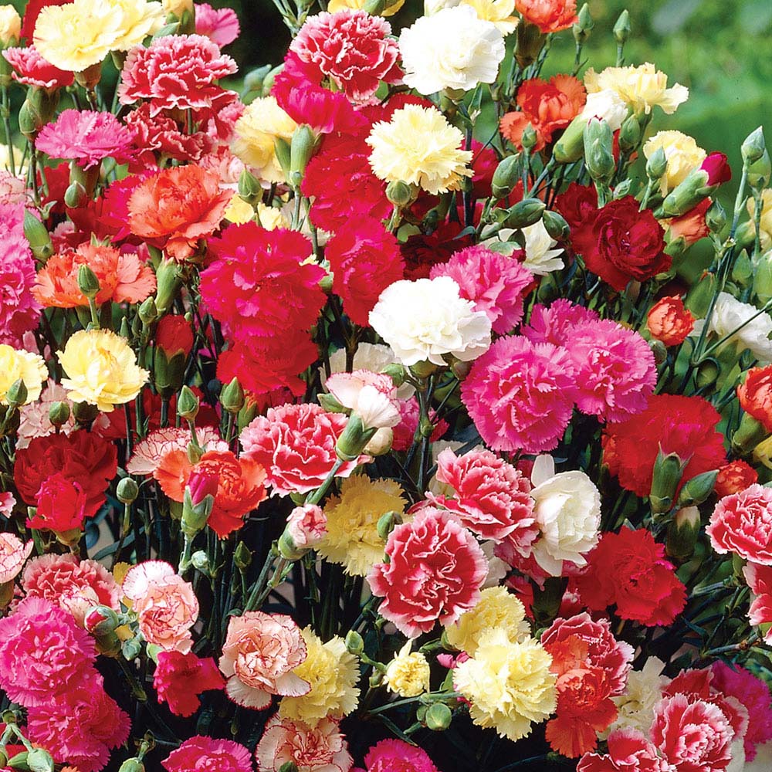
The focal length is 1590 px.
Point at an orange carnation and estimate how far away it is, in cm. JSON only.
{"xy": [105, 268], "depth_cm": 70.0}
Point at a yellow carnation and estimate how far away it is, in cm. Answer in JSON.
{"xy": [507, 684], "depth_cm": 63.1}
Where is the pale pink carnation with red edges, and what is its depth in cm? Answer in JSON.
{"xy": [434, 576], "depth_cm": 63.6}
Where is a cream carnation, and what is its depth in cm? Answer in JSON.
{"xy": [430, 321], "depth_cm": 64.2}
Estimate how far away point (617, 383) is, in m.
0.671
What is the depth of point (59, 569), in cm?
68.4
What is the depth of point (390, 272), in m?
0.678
